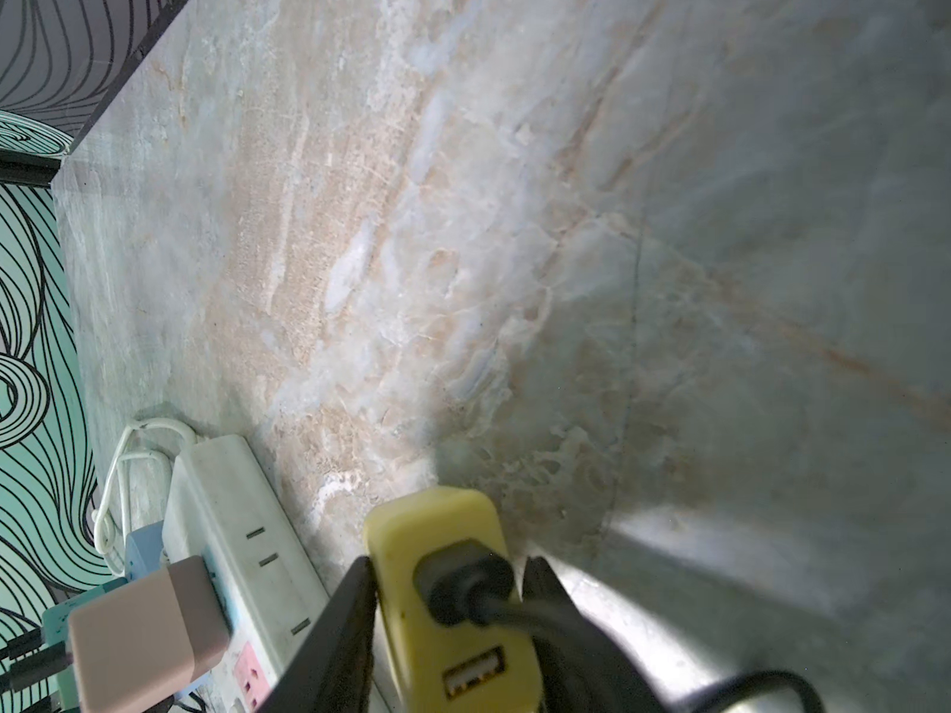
**What's the distance to the yellow adapter at [441, 622] from the camera position?
Options: 73 millimetres | 121 millimetres**
73 millimetres

